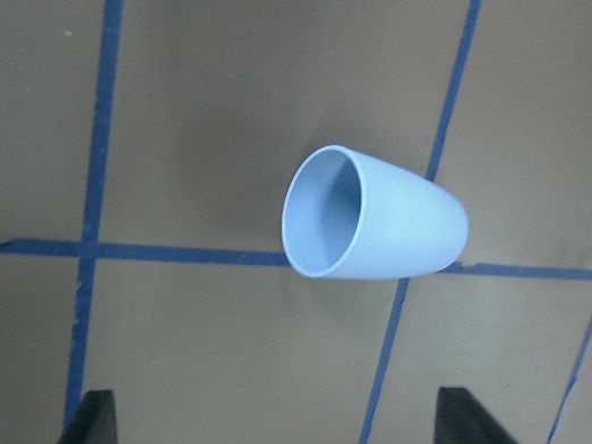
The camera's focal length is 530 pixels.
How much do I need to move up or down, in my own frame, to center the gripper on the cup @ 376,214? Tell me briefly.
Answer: Looks like 42mm up.
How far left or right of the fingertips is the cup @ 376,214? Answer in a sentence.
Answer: It's 62mm to the right.
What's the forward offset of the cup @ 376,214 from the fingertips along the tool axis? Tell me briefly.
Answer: Looks like 144mm.
